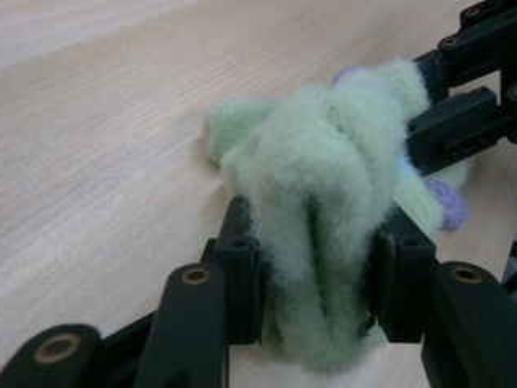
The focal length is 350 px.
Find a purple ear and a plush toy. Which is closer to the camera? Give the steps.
Purple ear: pixel (441, 189), depth ≈ 10.1 cm
Plush toy: pixel (306, 149), depth ≈ 7.1 cm
Depths: 7.1 < 10.1
Answer: plush toy
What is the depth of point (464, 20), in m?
0.16
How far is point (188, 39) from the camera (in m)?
0.14
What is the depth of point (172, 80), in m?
0.13
